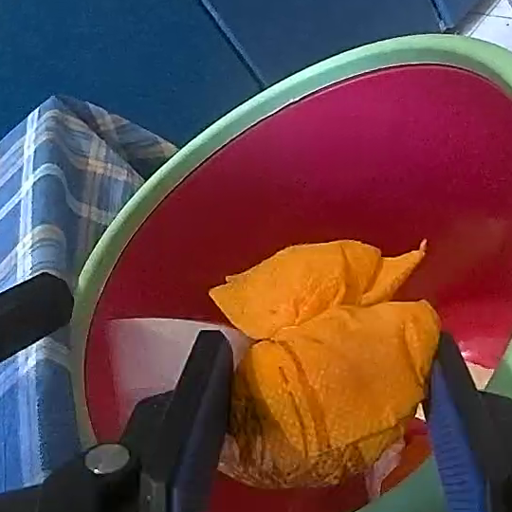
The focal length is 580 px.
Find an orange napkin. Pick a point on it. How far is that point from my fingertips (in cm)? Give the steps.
Where the fingertips would meet: pixel (330, 358), depth: about 12.9 cm
Orange napkin: pixel (329, 381), depth: about 10.9 cm
Ahead = object depth - fingertip depth = 10.9 - 12.9 = -2.0 cm
Right of the fingertips: about 0.0 cm
Down from the fingertips: about -0.1 cm
Distance = sqrt(ahead^2 + right^2 + down^2) = sqrt((-2.0)^2 + 0.0^2 + (-0.1)^2) = 2.0 cm
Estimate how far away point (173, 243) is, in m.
0.321
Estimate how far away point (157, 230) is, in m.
0.315
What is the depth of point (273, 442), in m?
0.105
